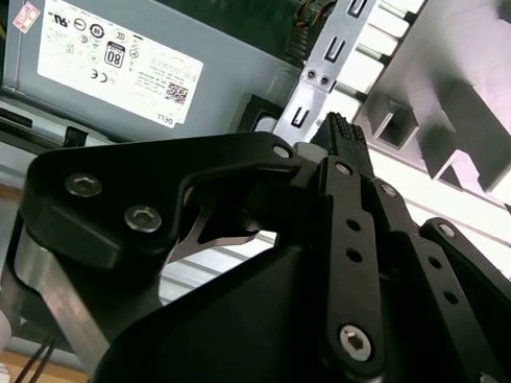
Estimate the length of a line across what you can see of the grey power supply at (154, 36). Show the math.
Physical size ≈ 13.5 cm
Endpoints: (7, 25), (285, 47)
Apparent size = √((285 − 7)² + (47 − 25)²) = 279 px
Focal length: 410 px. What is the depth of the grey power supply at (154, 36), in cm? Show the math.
Depth = focal length × physical size ÷ apparent size = 410 × 13.5 ÷ 279 = 19.8 cm
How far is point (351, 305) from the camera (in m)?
0.071
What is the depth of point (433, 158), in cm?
38.4
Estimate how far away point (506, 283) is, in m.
0.103
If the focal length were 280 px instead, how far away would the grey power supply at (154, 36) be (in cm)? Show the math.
Depth = focal length × physical size ÷ apparent size = 280 × 13.5 ÷ 279 = 13.5 cm
